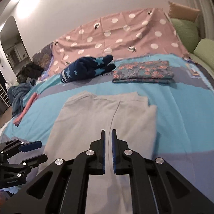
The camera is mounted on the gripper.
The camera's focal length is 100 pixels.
Prompt: The folded floral cloth near [143, 71] from the pink dotted sheet near [118, 38], distance? Reply in plain English.
Response: Approximately 28.7 inches.

Prompt: Need depth of the navy star-print garment near [85, 70] from the camera. Reply in plain English.
Response: About 15.4 inches from the camera.

Prompt: What's the camera depth reading for the folded floral cloth near [143, 71]? Reply in plain English.
Response: The depth is 12.4 inches.

Prompt: Distance of the spot at [103, 146] from the lens? Reply in plain English.
Response: 3.7 inches or so.

Prompt: How far back from the lens is the pink dotted sheet near [118, 38]? Reply in plain English.
Response: It's roughly 31.6 inches from the lens.

